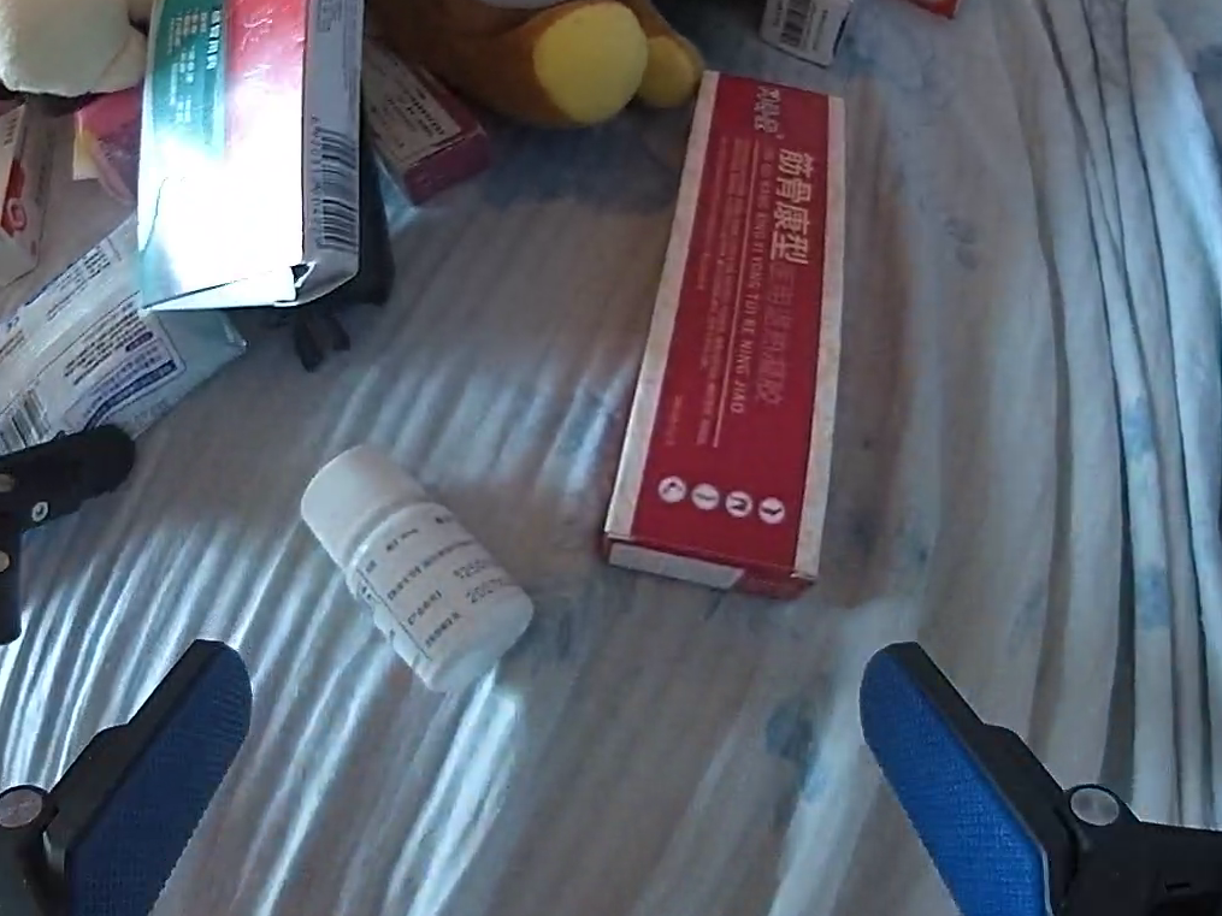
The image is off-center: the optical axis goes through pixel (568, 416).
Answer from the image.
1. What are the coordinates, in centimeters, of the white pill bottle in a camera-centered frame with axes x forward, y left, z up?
13.8, 2.5, -2.5
